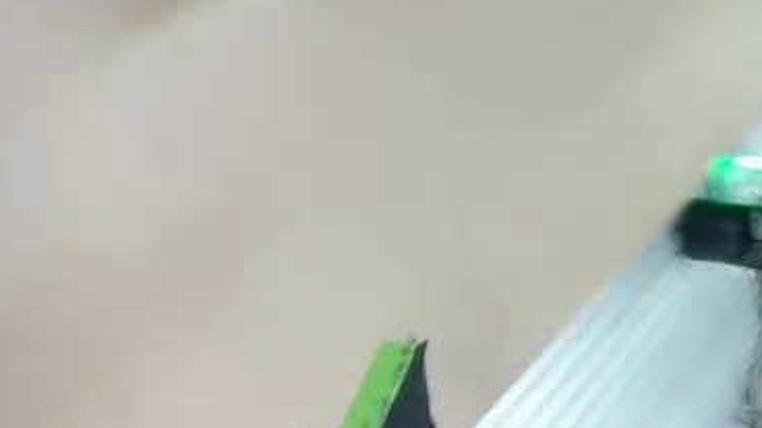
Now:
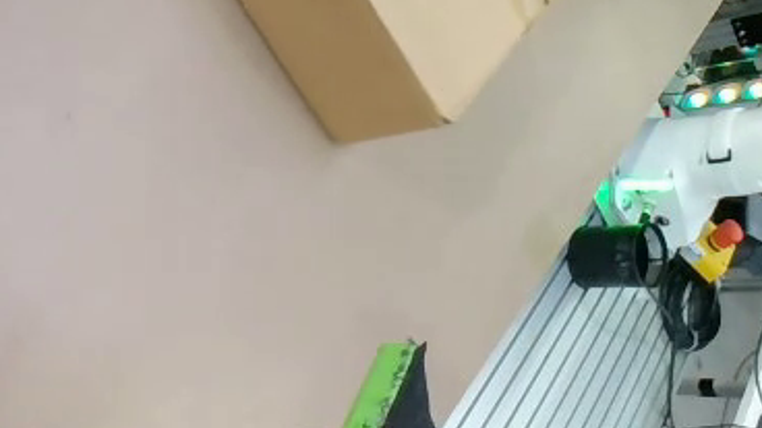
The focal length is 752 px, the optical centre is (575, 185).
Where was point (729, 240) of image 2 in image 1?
out of view
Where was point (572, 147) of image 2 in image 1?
[689, 121]
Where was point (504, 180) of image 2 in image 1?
[613, 147]
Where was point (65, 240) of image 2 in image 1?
[159, 164]
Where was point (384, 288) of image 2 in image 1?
[474, 241]
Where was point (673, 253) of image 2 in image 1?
out of view
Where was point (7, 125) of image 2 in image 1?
[112, 49]
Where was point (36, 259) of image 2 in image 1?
[128, 179]
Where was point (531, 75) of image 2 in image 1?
[655, 43]
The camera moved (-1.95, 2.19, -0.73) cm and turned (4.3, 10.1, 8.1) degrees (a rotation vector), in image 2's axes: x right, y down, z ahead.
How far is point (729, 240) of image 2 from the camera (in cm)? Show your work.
Same point in image 1: out of view, so can't triangulate
Depth by eye ~ 111.2 cm
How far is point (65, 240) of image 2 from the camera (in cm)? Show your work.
Same point in image 1: (159, 164)
Lens distortion: too large to triangulate
Depth by eye ~ 33.0 cm
